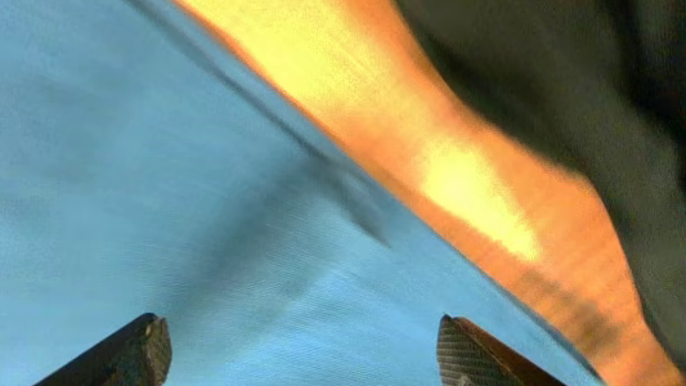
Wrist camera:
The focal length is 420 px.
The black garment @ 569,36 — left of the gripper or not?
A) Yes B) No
B

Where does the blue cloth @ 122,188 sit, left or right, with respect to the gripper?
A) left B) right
A

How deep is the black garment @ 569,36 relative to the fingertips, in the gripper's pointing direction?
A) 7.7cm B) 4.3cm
A

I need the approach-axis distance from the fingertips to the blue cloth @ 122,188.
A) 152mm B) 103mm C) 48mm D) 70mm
B

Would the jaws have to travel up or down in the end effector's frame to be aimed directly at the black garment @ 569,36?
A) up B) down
A

